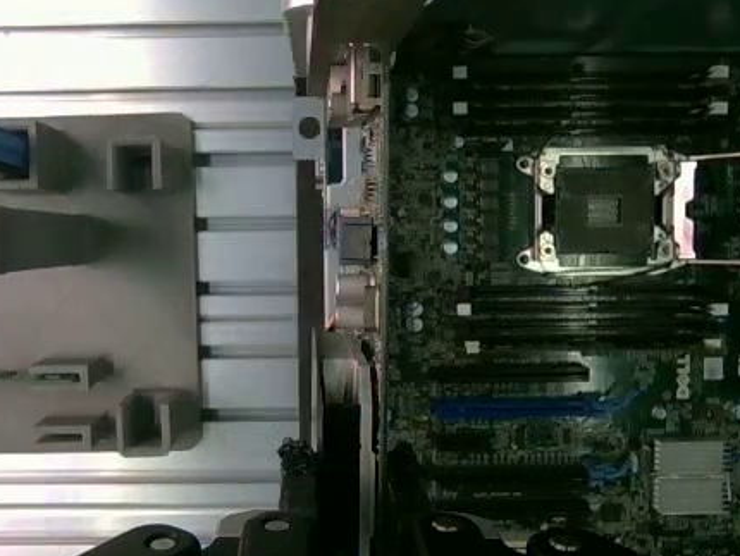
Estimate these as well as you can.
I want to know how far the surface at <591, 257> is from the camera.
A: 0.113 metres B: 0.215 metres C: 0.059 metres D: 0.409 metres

D

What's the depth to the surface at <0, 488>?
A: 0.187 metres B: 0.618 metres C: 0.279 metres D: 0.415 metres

D

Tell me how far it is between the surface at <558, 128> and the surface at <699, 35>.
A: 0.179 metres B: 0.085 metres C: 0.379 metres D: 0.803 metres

B

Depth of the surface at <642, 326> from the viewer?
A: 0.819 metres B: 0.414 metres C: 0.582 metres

B

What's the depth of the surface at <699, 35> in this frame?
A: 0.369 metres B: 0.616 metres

A

